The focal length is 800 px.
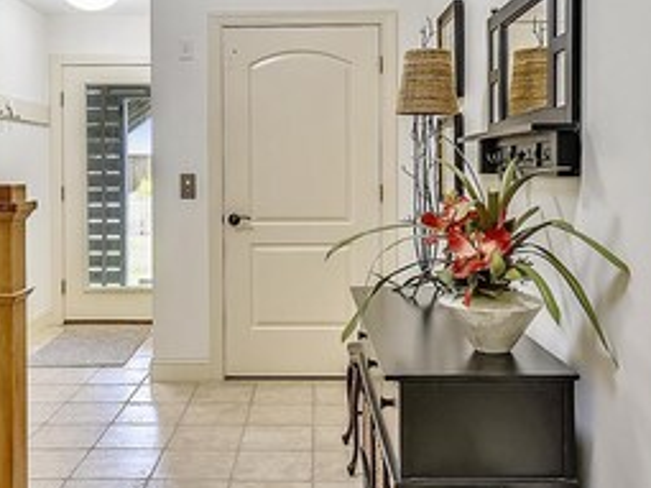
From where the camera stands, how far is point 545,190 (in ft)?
7.00

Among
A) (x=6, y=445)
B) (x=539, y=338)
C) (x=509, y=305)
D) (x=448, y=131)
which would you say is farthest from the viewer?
(x=448, y=131)

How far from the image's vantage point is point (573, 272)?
1934 millimetres

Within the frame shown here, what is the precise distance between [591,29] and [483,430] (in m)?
0.91

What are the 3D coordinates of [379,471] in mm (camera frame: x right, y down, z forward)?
(144, 627, 2318)

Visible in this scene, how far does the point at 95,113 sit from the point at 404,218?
107 inches

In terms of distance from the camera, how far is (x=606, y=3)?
5.46ft

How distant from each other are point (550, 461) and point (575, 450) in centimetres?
7

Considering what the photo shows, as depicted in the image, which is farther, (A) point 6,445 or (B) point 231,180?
(B) point 231,180

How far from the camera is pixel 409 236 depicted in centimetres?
401

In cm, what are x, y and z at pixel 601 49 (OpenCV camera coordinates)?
(58, -42, 170)

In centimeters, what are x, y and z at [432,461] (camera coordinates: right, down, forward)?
(23, 47, 181)

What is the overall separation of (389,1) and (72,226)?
2.95 metres

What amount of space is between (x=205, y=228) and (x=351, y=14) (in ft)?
4.50

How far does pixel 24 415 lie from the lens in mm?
1606

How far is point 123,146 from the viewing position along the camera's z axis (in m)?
5.74

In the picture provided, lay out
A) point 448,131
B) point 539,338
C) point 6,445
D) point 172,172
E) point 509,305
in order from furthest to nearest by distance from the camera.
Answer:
point 172,172, point 448,131, point 539,338, point 509,305, point 6,445

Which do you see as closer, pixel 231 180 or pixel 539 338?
pixel 539 338

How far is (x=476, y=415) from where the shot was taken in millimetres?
1805

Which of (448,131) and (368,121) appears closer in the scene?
(448,131)

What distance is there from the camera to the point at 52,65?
558cm

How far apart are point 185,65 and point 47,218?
2.10 m

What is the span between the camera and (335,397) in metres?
4.10
